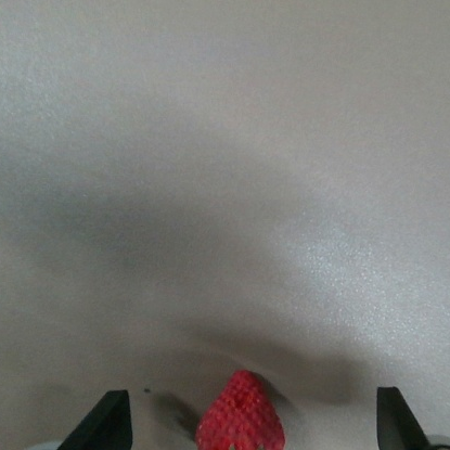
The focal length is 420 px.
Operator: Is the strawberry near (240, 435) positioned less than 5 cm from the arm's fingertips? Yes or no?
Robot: Yes.
